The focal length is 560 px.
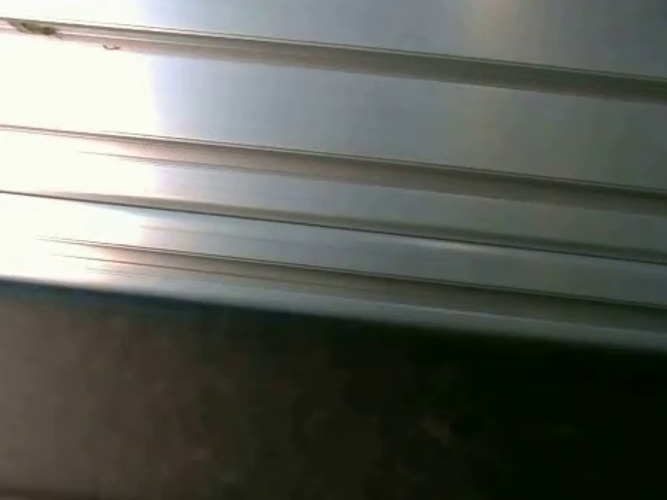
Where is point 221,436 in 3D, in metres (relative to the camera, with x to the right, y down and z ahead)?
(-0.029, 0.049, 0.146)

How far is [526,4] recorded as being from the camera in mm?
196

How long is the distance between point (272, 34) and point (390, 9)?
4.2 centimetres

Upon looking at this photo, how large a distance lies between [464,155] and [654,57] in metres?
0.07

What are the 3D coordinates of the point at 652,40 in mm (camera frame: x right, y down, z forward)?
(110, -72, 192)

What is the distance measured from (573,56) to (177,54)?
138mm

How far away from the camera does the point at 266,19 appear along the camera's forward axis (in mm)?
202

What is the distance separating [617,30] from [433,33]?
0.06m

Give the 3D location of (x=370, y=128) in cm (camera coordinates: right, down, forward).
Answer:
(1.3, -4.2, 19.7)

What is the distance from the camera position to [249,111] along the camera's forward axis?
0.661ft

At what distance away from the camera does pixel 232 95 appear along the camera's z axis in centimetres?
20.2

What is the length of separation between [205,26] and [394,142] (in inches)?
3.07

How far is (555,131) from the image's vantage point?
0.19 m

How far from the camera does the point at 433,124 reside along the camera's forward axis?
196 millimetres

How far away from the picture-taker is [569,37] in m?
0.19

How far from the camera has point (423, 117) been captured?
0.20 m

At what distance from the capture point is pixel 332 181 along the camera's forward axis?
20.6 cm

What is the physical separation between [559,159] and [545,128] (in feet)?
0.04
